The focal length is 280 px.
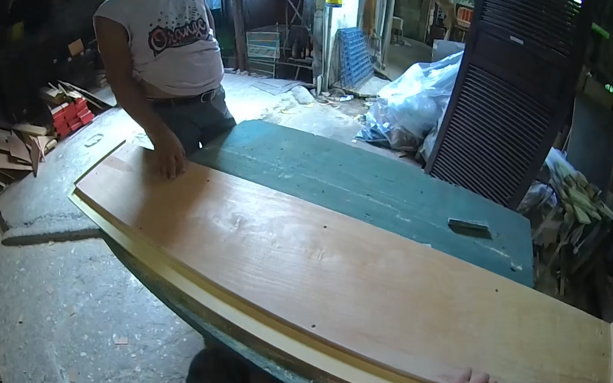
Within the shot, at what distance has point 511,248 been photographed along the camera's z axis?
66.3 cm

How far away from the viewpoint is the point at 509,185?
1150mm

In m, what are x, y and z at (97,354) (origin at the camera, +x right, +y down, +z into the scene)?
(-1.075, 0.798, 0.933)

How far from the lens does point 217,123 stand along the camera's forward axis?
1071 mm

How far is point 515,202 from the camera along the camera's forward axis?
3.743 feet

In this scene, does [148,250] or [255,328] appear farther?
[148,250]

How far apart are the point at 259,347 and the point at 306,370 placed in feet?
0.34

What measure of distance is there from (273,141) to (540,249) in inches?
67.75

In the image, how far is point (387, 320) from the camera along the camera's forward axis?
0.47 m

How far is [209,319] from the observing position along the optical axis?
1.660 ft

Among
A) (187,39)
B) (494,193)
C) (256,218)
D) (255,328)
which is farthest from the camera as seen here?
(494,193)

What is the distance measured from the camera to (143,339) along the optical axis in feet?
3.41

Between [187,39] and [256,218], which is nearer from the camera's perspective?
[256,218]

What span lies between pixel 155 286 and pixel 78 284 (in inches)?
50.28

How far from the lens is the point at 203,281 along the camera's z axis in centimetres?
53.8

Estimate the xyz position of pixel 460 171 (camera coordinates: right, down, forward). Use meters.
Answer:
(0.896, -0.137, 1.448)

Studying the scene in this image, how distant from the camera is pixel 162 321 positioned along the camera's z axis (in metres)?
1.12

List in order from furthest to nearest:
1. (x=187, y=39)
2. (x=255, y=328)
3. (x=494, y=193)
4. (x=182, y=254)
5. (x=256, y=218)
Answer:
(x=494, y=193), (x=187, y=39), (x=256, y=218), (x=182, y=254), (x=255, y=328)

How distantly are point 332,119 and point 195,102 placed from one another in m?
1.97

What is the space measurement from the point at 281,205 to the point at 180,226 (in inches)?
10.43

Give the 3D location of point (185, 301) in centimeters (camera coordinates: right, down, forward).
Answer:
(-26.1, 23.2, 52.6)

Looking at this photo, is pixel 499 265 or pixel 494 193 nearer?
pixel 499 265

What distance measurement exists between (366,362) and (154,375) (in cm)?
106.8
